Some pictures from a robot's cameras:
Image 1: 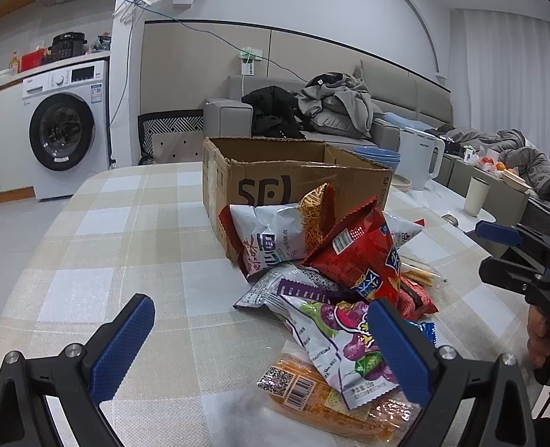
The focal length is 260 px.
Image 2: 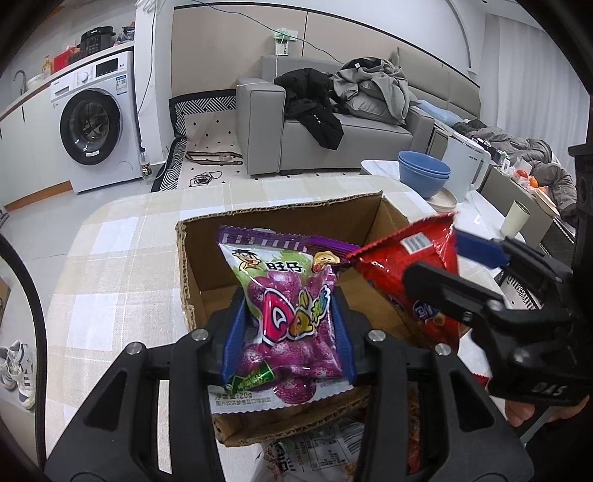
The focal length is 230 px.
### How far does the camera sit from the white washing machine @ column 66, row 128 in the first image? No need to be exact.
~1.3m

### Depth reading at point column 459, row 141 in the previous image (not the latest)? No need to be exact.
~2.1m

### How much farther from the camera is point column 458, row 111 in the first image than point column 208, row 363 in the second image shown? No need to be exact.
3.4m

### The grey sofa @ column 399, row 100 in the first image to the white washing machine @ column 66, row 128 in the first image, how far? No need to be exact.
~3.9m

